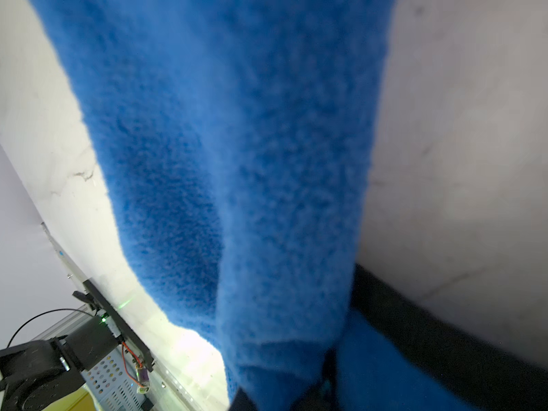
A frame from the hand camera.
distance from camera to the point at (39, 56)?
[A] 15.2 centimetres [B] 8.8 centimetres [C] 26.0 centimetres

[A] 15.2 centimetres

the depth at the point at (524, 121)?
[A] 7.3 centimetres [B] 3.9 centimetres

[B] 3.9 centimetres

how far apart the point at (444, 61) and the point at (85, 69)
[A] 1.2 centimetres [B] 2.3 centimetres [C] 8.6 centimetres [D] 4.4 centimetres

[C] 8.6 centimetres

How much distance separates the camera from the point at (450, 327)?
[A] 13.4 centimetres [B] 2.9 centimetres [C] 6.3 centimetres [D] 28.7 centimetres

[C] 6.3 centimetres

